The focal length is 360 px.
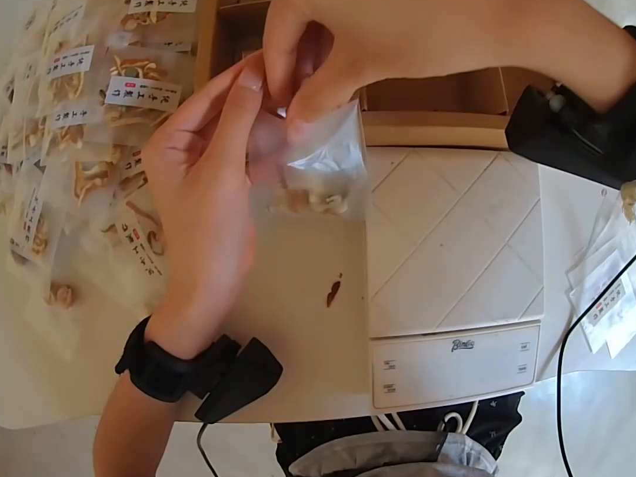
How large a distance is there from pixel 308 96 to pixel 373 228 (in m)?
0.101

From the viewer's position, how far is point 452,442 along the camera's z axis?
0.345 meters

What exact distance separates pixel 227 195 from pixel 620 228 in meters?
0.323

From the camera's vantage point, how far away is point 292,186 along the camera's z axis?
19.7 cm

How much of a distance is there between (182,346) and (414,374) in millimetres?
149

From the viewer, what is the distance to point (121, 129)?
20.1 centimetres

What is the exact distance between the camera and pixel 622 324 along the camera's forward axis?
0.241m

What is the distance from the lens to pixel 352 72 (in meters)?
0.124

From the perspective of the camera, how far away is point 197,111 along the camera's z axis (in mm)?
162

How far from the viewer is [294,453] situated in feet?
1.306

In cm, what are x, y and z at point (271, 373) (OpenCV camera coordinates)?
(-3.0, 8.3, 21.2)

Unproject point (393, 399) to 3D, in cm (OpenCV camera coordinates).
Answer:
(5.0, 11.1, 22.7)

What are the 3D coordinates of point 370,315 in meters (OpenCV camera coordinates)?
(0.032, 0.049, 0.222)

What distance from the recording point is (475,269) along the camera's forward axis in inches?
8.72

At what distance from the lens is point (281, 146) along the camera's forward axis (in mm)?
185
